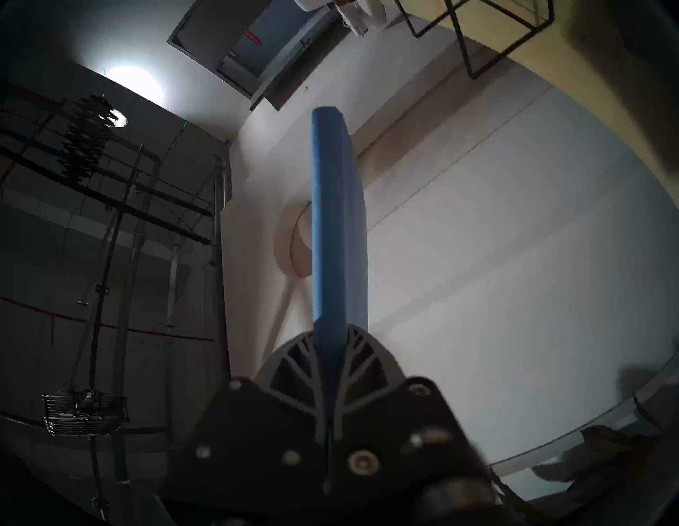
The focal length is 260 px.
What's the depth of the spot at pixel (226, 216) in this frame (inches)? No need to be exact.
116

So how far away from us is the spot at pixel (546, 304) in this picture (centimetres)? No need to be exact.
99

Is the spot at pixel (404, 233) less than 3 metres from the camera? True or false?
True.

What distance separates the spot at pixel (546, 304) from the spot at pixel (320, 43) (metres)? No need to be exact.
3.88

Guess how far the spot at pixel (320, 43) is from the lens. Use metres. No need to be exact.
3.08

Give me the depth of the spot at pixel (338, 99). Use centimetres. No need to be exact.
209

